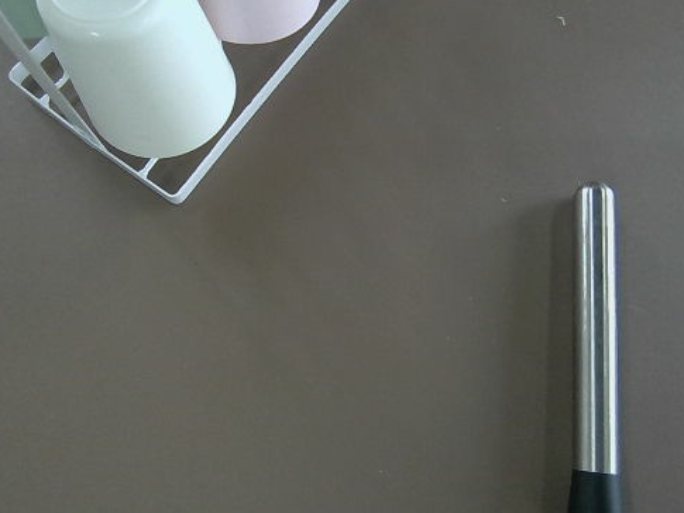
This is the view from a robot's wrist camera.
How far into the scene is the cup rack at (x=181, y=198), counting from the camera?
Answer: The depth is 15.6 in.
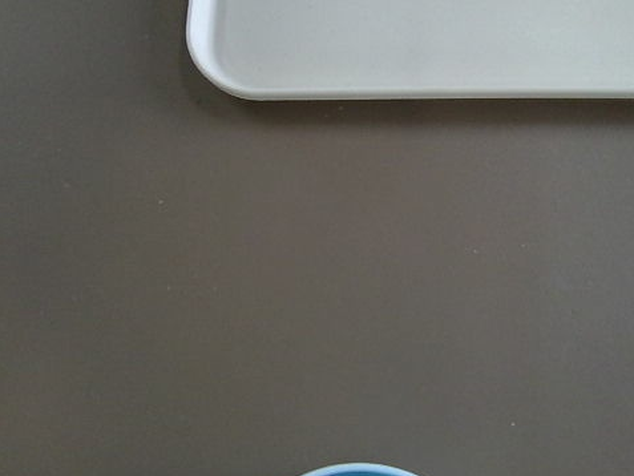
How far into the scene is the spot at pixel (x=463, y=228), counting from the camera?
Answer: The depth is 10.2 in.
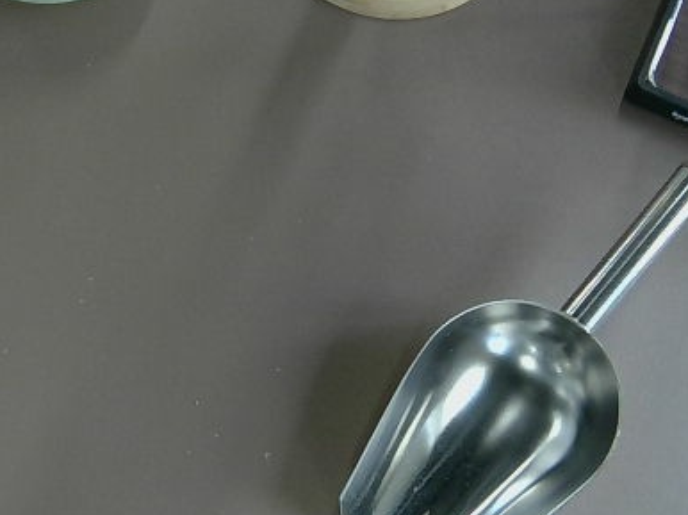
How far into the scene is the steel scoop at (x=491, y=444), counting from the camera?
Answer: The depth is 15.4 in.
